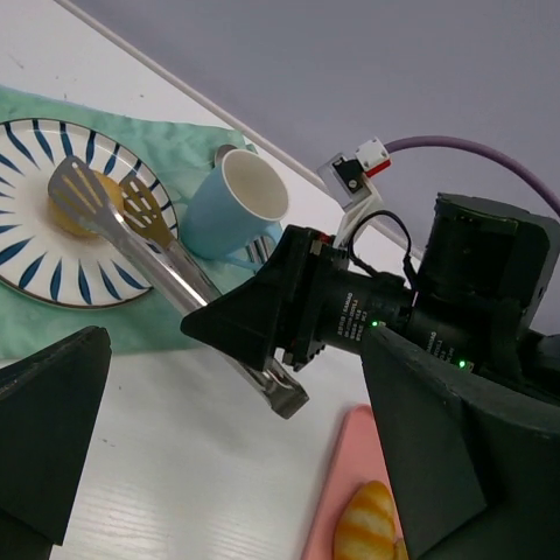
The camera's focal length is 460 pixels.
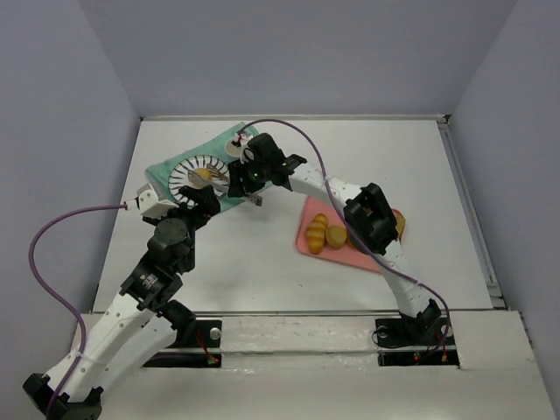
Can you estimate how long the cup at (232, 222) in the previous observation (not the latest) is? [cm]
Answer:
11.9
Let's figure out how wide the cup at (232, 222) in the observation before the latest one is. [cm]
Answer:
7.9
